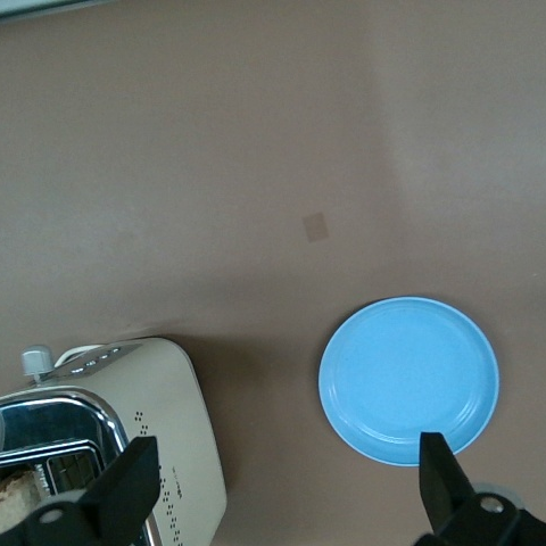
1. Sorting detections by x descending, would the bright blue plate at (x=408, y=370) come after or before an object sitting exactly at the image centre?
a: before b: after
a: before
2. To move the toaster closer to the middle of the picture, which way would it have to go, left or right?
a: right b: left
a: right
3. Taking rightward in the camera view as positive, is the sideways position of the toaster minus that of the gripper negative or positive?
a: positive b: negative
b: negative
